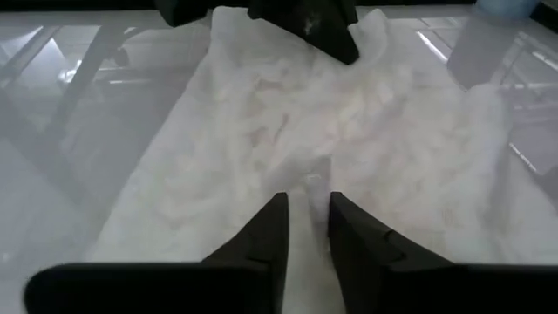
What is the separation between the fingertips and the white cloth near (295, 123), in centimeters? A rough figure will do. About 8 cm
